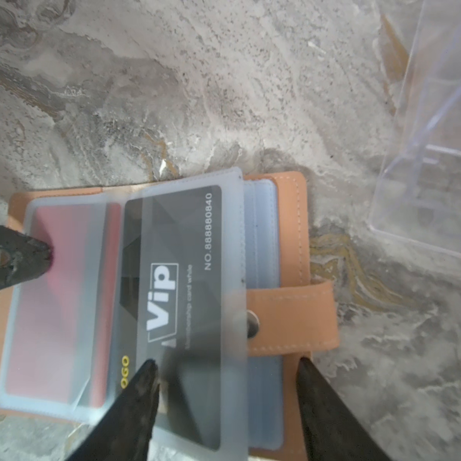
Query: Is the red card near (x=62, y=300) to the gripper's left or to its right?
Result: left
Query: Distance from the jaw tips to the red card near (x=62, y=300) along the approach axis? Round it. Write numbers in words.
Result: three centimetres
